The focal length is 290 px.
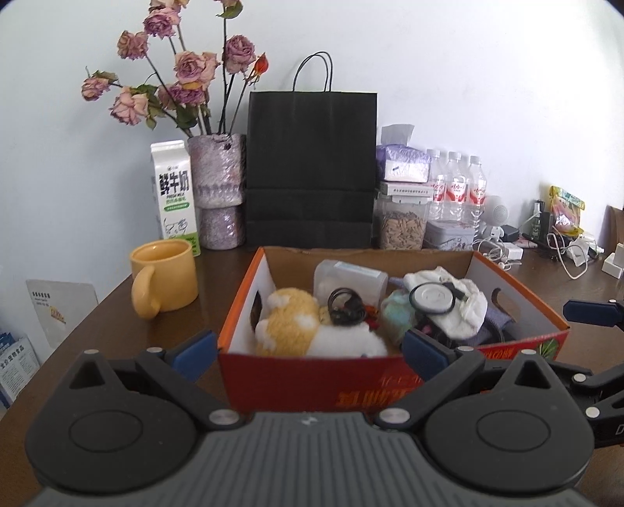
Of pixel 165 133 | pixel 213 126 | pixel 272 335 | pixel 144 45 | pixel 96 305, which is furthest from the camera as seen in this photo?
pixel 96 305

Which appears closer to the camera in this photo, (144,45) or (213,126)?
(144,45)

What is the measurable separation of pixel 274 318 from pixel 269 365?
71 millimetres

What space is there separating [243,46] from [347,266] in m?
0.408

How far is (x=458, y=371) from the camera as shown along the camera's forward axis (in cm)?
7.6

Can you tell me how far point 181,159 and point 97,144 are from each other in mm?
375

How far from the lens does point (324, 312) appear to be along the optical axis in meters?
0.294

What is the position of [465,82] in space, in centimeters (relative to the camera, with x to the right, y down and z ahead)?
(39.7, -45.4, 56.2)

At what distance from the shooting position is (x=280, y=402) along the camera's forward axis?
0.208 m

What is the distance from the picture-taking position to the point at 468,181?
626 mm

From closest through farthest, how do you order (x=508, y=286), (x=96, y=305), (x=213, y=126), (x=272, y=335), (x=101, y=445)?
(x=101, y=445), (x=272, y=335), (x=508, y=286), (x=213, y=126), (x=96, y=305)

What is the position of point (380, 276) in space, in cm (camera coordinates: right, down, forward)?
(8.1, 1.9, 32.9)

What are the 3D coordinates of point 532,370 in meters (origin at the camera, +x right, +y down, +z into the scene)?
(0.073, 0.036, 0.069)

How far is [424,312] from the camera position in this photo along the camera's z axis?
263 millimetres

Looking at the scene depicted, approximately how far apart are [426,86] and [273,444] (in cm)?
75.0

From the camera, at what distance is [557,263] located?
55.1 centimetres

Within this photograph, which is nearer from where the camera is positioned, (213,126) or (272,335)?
(272,335)

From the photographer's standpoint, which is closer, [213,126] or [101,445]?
[101,445]

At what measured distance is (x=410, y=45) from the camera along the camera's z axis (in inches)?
20.91

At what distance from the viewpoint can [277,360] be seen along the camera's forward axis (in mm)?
188

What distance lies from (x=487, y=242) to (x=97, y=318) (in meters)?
0.779

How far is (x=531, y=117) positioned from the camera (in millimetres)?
585

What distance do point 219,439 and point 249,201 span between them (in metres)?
0.546
